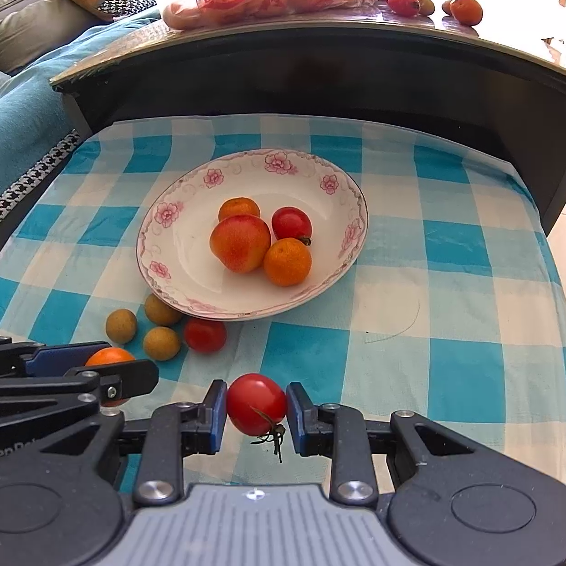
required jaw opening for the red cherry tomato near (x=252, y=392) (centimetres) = 2.5
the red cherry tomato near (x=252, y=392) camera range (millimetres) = 133
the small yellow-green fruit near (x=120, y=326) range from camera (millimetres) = 241
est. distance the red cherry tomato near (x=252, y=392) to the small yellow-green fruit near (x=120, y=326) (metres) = 0.149
